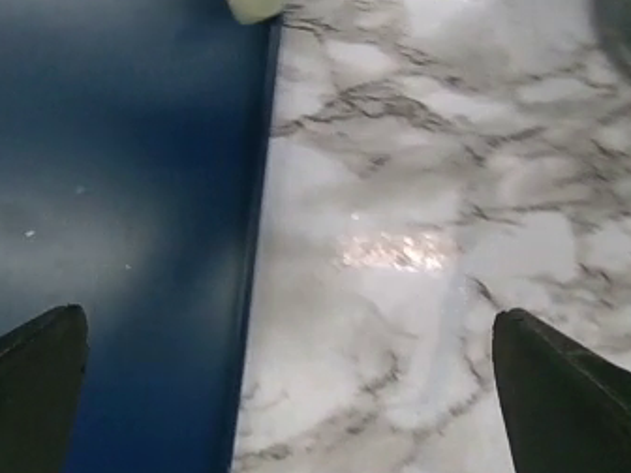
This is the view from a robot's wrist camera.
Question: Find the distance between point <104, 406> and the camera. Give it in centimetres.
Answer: 26

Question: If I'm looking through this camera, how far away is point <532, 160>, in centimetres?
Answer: 26

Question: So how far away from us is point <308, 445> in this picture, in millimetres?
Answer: 282

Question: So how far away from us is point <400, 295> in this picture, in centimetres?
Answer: 27

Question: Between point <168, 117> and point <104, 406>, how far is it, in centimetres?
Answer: 11

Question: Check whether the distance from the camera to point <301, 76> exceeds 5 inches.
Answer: Yes

